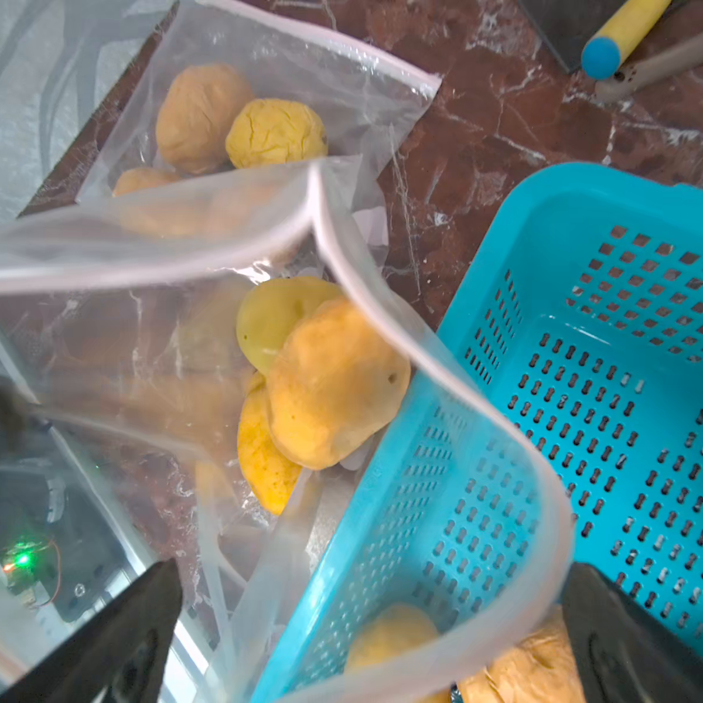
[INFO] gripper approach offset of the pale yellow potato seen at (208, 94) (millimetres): 301
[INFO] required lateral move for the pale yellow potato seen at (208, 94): left
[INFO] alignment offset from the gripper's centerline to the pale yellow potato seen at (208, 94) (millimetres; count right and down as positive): -130, -121
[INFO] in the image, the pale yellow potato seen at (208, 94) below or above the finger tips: above
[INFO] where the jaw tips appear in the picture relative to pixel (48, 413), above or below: below
